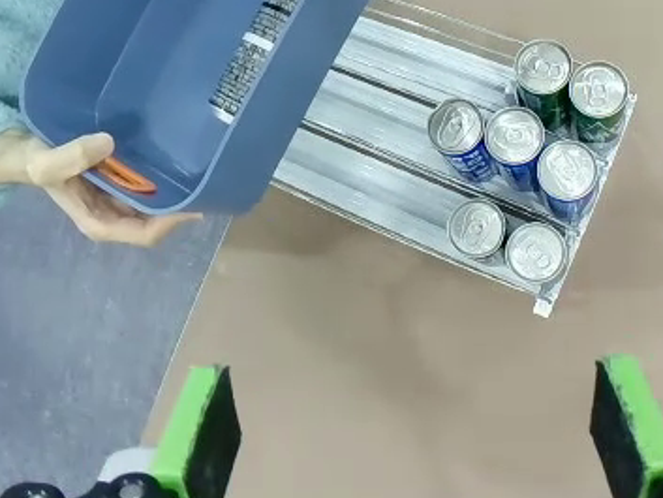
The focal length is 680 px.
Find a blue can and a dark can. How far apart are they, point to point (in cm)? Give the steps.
Blue can: pixel (566, 166), depth ≈ 55.3 cm
Dark can: pixel (457, 124), depth ≈ 58.6 cm
Gap across the image ≈ 9.6 cm
Depth gap = 58.6 - 55.3 = 3.3 cm
Straight-line distance = sqrt(gap across the image^2 + depth gap^2) = sqrt(9.6^2 + 3.3^2) = 10.2 cm
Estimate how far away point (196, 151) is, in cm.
57.8
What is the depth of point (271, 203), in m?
0.762
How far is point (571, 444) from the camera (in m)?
0.635
